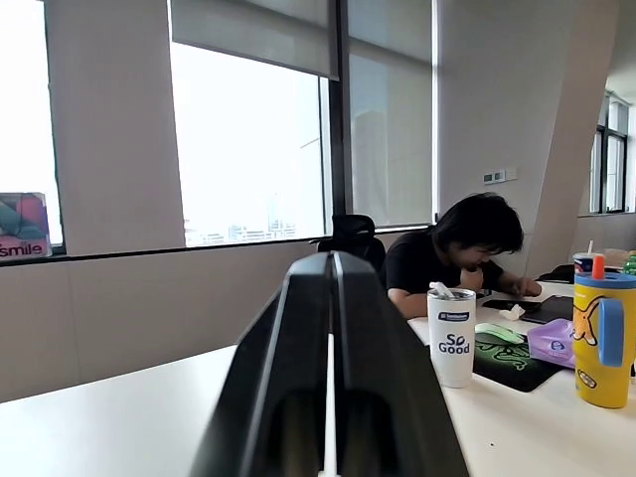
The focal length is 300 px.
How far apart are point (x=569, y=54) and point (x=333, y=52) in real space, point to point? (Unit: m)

Around 1.44 m, point to point.

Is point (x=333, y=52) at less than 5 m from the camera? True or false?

true

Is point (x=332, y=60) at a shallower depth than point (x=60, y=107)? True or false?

false

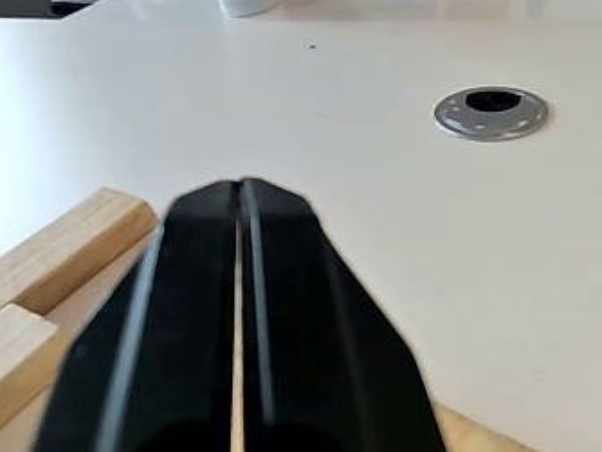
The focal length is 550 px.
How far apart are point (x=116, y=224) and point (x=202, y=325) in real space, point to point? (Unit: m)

Around 0.21 m, point to point.

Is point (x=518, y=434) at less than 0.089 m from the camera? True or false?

false

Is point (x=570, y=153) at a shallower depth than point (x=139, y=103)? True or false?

true

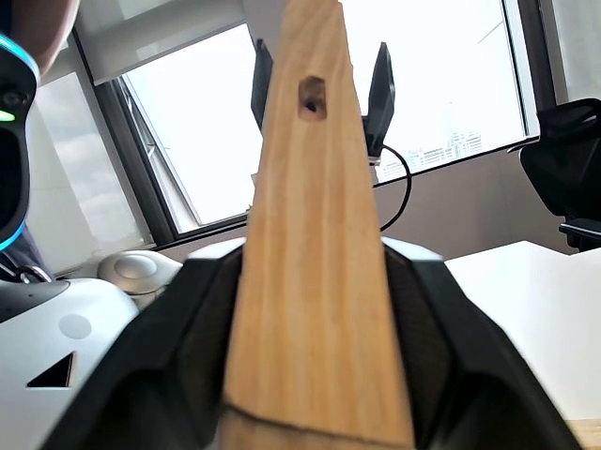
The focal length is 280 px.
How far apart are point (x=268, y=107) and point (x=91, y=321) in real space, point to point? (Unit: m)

Around 0.19 m, point to point.

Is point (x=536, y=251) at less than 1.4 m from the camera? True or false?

true

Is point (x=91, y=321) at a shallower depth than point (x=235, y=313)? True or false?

false

